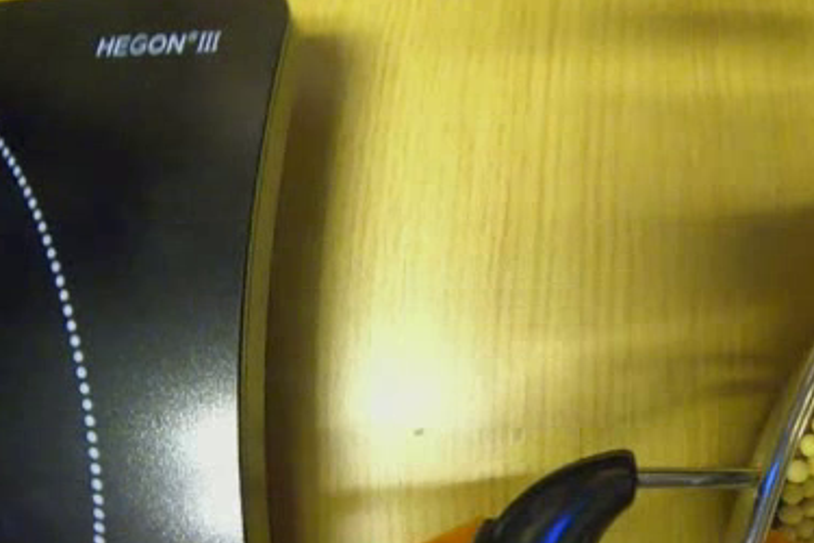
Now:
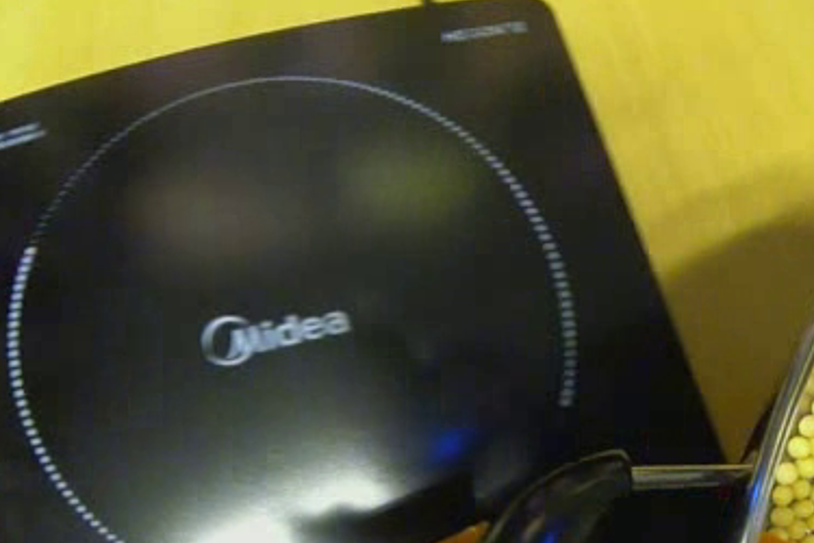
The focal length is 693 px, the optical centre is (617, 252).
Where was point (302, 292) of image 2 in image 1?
out of view
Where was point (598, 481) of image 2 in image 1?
on the gripper
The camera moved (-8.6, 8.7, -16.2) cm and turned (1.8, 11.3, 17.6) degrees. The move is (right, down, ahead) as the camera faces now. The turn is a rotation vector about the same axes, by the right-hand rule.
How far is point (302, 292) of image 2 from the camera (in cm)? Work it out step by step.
In image 1: out of view, so can't triangulate
Estimated depth ≈ 21.1 cm
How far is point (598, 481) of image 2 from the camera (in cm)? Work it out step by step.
In image 1: it moves with the camera, so can't triangulate
Estimated depth ≈ 11.3 cm
